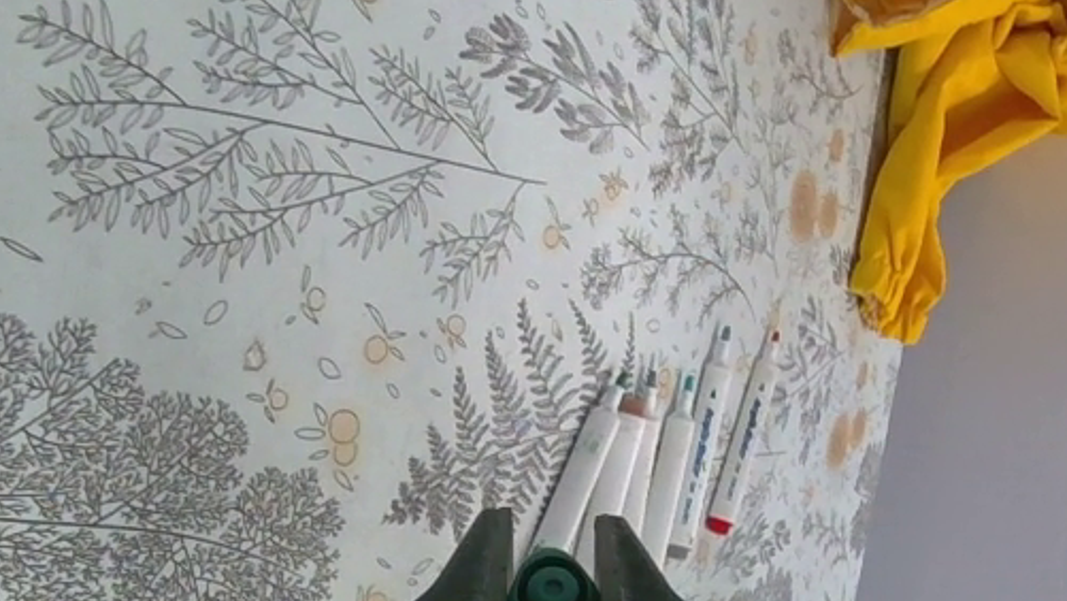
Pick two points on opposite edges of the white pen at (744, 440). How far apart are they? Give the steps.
True size ≈ 11.2 cm
Edge pixels: (716, 533), (778, 332)
Size in pixels = √((778 − 716)² + (533 − 332)²) = 210 px
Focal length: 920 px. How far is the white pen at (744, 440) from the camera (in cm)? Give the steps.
Distance from the camera = focal length × true size / size in pixels = 920 × 11.2 / 210 = 49.1 cm
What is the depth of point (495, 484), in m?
0.320
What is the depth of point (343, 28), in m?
0.236
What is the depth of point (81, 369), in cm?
19.6
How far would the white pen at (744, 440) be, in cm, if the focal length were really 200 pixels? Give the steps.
Distance from the camera = focal length × true size / size in pixels = 200 × 11.2 / 210 = 10.7 cm
